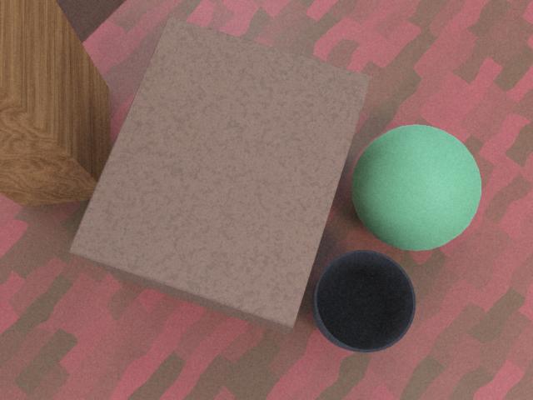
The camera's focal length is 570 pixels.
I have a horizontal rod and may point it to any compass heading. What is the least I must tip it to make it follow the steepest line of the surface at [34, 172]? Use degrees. 90°
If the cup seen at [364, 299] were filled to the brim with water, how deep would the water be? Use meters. 0.05 m
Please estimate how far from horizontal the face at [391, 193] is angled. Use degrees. 37°
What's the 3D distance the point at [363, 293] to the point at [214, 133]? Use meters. 0.13 m
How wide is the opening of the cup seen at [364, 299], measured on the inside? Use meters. 0.04 m
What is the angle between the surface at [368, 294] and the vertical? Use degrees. 90°
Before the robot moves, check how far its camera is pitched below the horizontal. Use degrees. 75°
